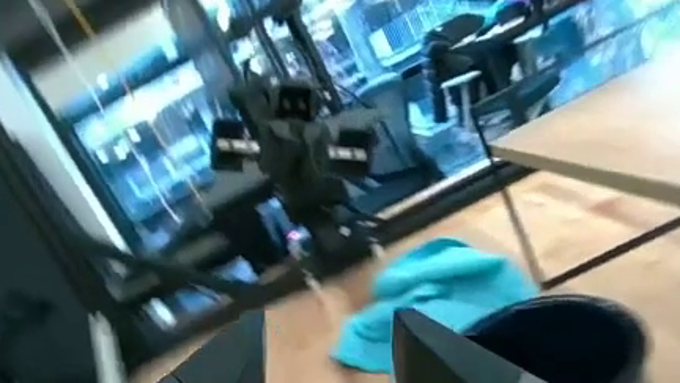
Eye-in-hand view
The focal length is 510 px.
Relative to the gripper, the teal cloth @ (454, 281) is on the right.
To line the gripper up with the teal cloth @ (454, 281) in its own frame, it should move 0.158 m right and 0.163 m down.
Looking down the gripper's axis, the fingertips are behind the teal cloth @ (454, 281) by 0.374 m.
